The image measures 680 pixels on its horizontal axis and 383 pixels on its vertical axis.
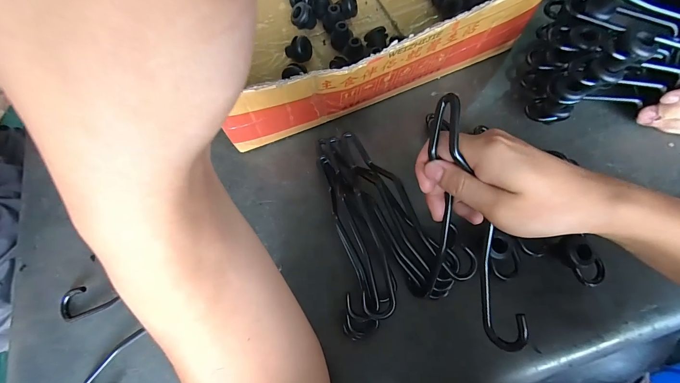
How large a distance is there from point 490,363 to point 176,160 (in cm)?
34.1

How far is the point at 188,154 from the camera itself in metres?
0.083

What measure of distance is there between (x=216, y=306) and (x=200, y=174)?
59 mm

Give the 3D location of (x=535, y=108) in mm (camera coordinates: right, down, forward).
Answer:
(244, -104, 375)

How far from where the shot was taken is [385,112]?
0.406 m

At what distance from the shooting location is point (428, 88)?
42.0cm

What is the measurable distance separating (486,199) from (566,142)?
10.05 inches

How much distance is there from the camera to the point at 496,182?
0.214 metres

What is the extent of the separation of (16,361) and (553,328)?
557 millimetres

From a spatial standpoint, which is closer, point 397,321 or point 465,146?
point 465,146

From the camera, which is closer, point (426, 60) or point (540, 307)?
point (540, 307)

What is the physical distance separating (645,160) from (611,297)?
18.2 centimetres

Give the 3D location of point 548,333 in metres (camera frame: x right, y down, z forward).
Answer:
(0.210, 0.143, 0.302)

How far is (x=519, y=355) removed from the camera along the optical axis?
0.298m

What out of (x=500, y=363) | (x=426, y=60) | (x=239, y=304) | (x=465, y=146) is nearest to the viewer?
(x=239, y=304)

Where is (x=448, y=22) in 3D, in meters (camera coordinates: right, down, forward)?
(0.108, -0.168, 0.299)

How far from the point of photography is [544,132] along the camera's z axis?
0.389 m

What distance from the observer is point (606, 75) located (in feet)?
0.996

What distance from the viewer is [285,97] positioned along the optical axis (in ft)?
1.012

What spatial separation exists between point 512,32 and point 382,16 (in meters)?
0.183

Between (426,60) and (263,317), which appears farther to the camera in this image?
(426,60)

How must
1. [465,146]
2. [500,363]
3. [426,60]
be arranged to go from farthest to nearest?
1. [426,60]
2. [500,363]
3. [465,146]

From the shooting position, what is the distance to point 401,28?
439 mm
